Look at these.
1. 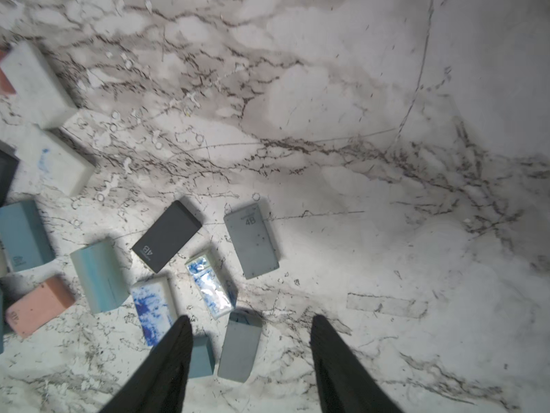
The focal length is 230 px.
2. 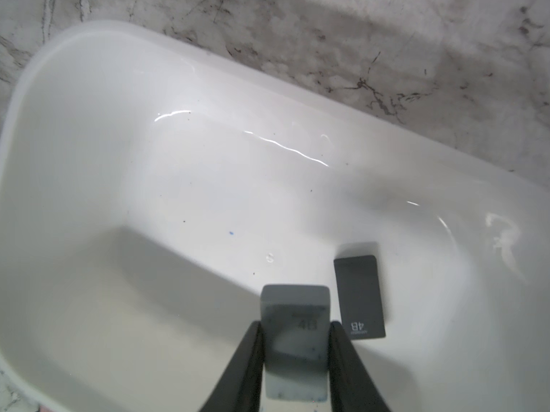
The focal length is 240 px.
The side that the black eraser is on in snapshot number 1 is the left.
